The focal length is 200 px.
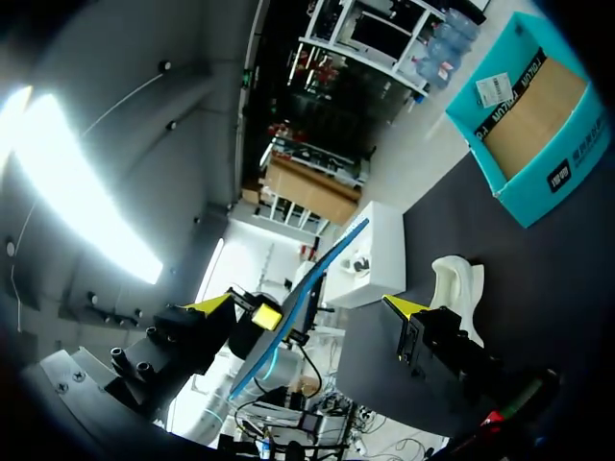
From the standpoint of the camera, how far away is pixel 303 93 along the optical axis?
3.125 m

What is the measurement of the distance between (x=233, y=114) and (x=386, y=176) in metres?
2.891

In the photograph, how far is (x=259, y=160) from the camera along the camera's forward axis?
477.8 cm

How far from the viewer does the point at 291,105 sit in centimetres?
337.7

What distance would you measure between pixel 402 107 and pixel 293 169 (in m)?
2.241

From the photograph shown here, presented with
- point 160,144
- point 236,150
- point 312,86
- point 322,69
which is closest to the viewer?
point 160,144

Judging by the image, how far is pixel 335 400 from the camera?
5.159 feet

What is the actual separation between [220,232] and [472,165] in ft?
17.324

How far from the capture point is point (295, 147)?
340.7cm

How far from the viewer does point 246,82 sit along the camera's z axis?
273.0 cm

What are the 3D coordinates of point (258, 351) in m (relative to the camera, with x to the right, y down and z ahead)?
(-0.053, 0.129, 0.176)

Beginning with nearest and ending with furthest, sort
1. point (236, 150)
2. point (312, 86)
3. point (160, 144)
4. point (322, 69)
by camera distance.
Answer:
point (160, 144) → point (322, 69) → point (312, 86) → point (236, 150)

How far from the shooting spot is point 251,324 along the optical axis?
27.4 centimetres

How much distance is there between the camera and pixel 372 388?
478 millimetres

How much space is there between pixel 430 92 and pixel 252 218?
4.870 meters

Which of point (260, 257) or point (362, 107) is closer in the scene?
point (362, 107)

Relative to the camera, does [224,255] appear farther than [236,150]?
Yes

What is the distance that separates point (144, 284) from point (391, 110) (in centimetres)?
553.1

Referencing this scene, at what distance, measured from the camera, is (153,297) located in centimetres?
310.8

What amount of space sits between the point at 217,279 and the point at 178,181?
2.415m

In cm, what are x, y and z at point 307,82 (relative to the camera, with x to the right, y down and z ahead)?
(-3.9, -251.4, 290.2)

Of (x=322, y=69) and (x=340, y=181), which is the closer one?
(x=322, y=69)

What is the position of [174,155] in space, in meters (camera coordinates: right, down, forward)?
(-2.333, -1.238, 2.811)
